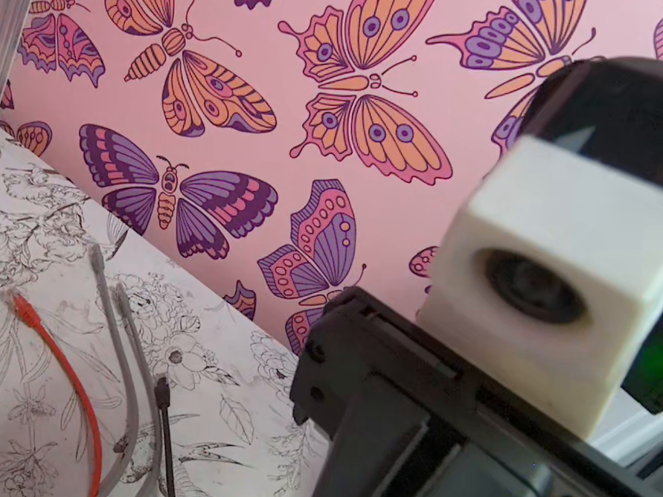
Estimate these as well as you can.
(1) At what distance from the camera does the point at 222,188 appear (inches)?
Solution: 28.0 in
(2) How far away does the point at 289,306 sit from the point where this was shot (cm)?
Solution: 74.4 cm
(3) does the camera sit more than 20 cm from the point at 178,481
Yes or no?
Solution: yes
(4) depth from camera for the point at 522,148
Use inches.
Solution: 4.0 in
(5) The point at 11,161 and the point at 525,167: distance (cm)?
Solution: 72.6 cm
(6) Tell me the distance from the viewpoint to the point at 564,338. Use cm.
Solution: 10.7 cm
